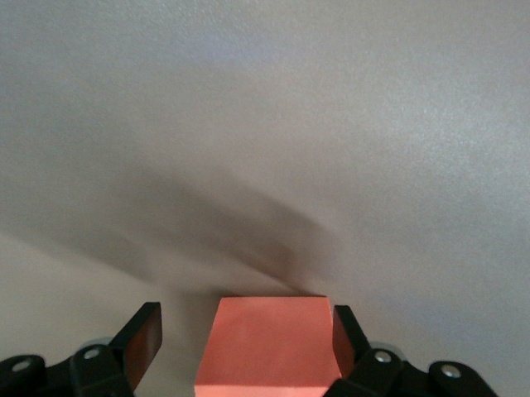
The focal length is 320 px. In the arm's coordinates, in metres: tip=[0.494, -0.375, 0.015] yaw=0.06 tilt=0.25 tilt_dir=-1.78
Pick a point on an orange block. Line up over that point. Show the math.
Orange block: at (273, 346)
Where the gripper would land: (247, 323)
Gap right in the picture: about 0.014 m
Gap up in the picture: about -0.001 m
Picture right, in the arm's axes = (cos(yaw), sin(yaw)) = (cos(0.06), sin(0.06)) = (0.998, 0.060)
Picture up, in the arm's axes = (-sin(yaw), cos(yaw)) = (-0.060, 0.998)
Move = gap right * picture right + gap up * picture up = 0.014 * (0.998, 0.060) + (-0.001) * (-0.060, 0.998) = (0.014, 0.000) m
Target = tip + move = (0.494, -0.375) + (0.014, 0.000) = (0.508, -0.375) m
Length of the move = sqrt(0.014^2 + 0.000^2) = 0.014 m
Lined up already (within 0.02 m)? 0.014 < 0.02, so yes
